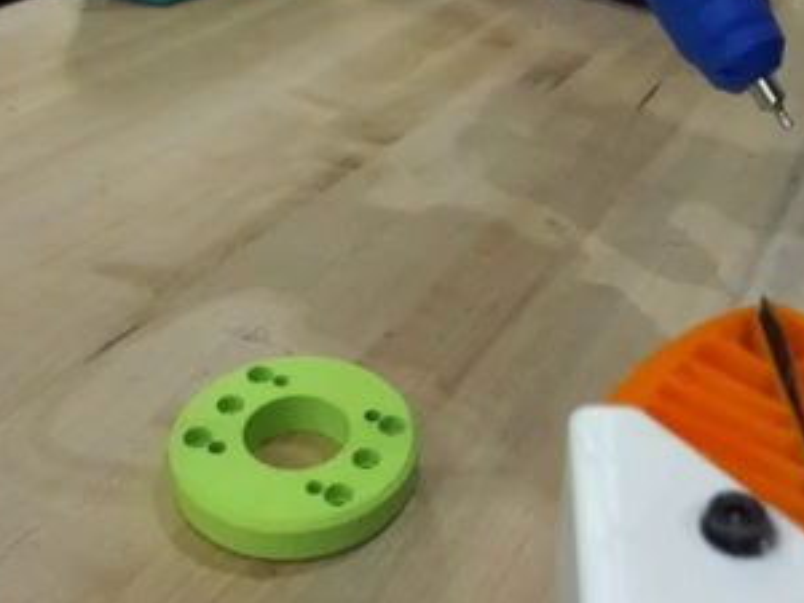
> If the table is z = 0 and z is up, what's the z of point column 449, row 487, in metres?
Its height is 0.000 m.
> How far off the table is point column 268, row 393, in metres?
Its height is 0.020 m.
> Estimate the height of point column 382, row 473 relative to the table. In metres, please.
It's 0.019 m up.
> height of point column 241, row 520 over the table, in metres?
It's 0.017 m up.
